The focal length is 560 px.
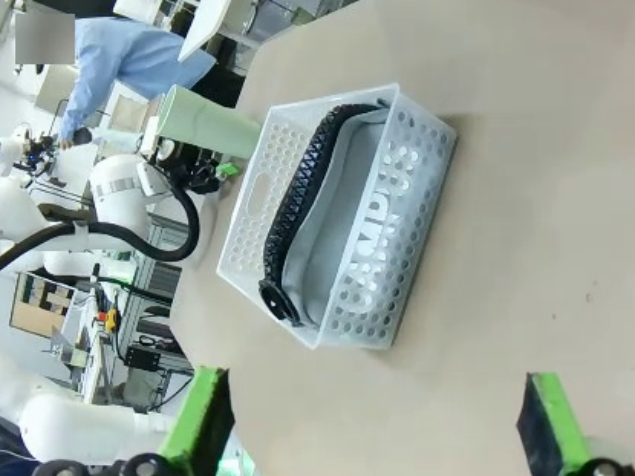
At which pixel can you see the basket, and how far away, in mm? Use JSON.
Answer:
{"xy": [378, 293], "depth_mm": 424}

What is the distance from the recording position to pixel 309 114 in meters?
0.589

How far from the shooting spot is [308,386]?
1.990 feet

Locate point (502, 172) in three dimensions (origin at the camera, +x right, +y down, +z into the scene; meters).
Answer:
(0.140, -0.049, 0.405)

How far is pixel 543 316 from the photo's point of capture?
13.15 inches

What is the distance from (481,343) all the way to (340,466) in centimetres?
22.2

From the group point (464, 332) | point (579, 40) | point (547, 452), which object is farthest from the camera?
point (464, 332)

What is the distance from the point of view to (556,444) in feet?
0.374

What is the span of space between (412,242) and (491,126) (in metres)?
0.115

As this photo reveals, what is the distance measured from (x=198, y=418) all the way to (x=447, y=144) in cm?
35.3

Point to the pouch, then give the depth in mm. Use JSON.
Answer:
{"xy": [364, 216], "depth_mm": 403}

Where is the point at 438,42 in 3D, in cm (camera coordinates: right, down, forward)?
(12.6, -20.4, 55.0)

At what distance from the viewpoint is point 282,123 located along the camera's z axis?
24.43 inches

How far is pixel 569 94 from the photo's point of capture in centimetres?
34.8

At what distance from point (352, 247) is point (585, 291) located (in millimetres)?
167

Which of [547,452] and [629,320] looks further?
[629,320]

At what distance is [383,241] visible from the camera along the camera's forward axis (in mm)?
416

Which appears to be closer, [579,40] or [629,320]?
[629,320]

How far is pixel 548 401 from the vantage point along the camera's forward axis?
129 millimetres
